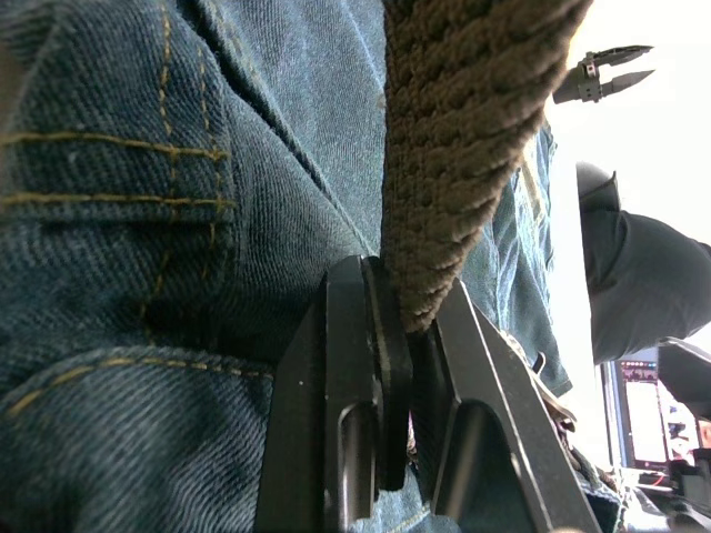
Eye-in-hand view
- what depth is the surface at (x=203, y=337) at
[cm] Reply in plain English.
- The camera sees the surface at (x=203, y=337) at a depth of 8.1 cm.
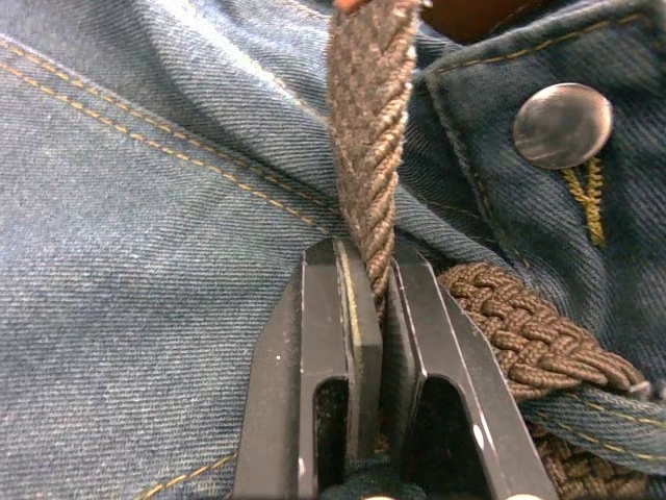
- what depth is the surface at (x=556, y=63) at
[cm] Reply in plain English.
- The camera sees the surface at (x=556, y=63) at a depth of 7.9 cm.
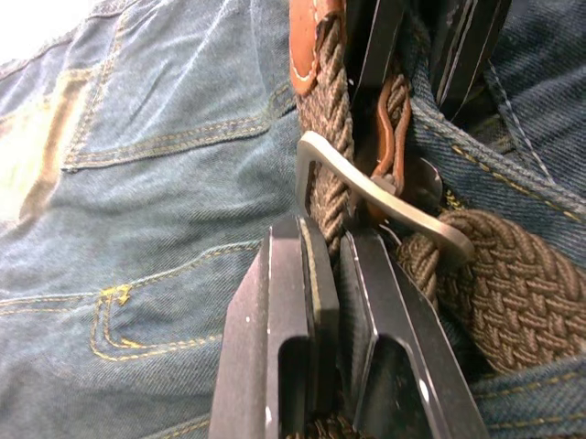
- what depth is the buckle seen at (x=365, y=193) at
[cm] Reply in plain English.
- The camera sees the buckle seen at (x=365, y=193) at a depth of 7.5 cm.
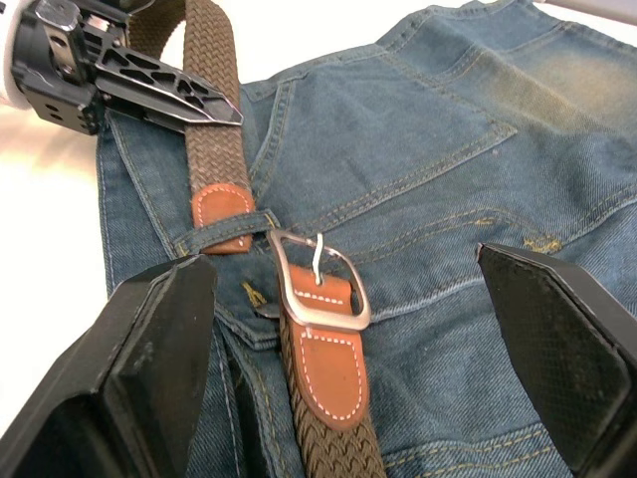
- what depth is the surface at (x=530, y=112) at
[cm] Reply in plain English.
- The camera sees the surface at (x=530, y=112) at a depth of 30.0 cm.
